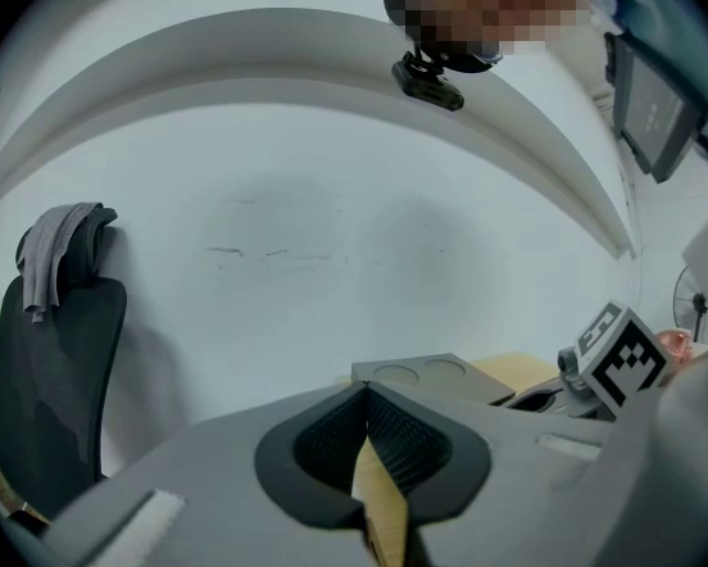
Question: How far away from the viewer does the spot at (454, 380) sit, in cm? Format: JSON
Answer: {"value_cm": 29.8}

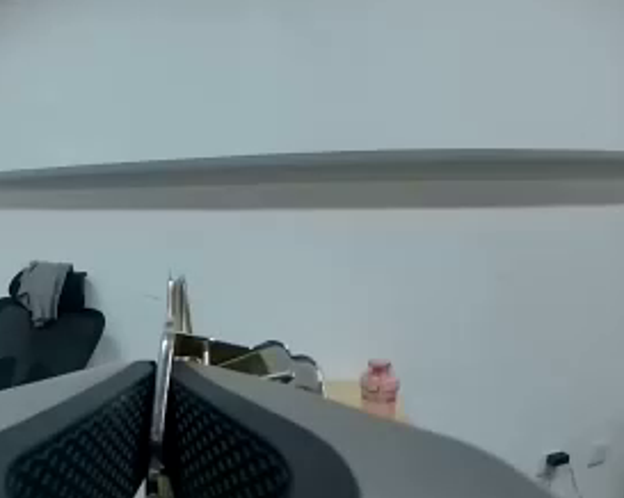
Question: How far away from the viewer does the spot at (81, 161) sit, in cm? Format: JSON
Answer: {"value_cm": 108.8}

